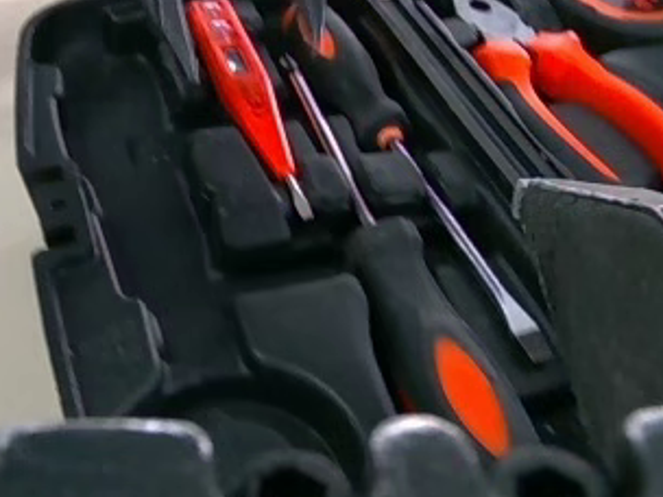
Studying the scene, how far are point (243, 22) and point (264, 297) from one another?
126 millimetres

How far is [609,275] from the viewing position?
0.088 metres

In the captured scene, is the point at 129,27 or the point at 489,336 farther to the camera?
the point at 129,27

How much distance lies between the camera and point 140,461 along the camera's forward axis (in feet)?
0.165

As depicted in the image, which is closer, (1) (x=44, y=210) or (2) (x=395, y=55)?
(1) (x=44, y=210)

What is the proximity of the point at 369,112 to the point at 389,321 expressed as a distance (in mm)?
85

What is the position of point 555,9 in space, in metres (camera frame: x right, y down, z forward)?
(0.086, -0.094, 0.344)

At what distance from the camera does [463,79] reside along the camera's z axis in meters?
0.290

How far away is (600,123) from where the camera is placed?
29.1 cm

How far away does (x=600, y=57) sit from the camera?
313mm

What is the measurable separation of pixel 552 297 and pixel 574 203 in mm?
12

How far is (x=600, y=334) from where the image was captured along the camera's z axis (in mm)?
90

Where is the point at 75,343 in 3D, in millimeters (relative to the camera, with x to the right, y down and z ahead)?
(-64, 24, 210)

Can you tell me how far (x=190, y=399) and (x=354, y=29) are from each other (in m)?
0.171

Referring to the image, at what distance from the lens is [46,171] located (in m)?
0.247

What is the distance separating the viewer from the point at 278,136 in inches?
10.60

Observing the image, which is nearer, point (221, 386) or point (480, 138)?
point (221, 386)

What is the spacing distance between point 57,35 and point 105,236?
0.100m

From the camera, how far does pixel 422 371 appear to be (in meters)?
0.214

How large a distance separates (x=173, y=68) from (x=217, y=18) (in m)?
0.027

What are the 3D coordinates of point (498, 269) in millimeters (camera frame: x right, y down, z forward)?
(44, 5, 243)
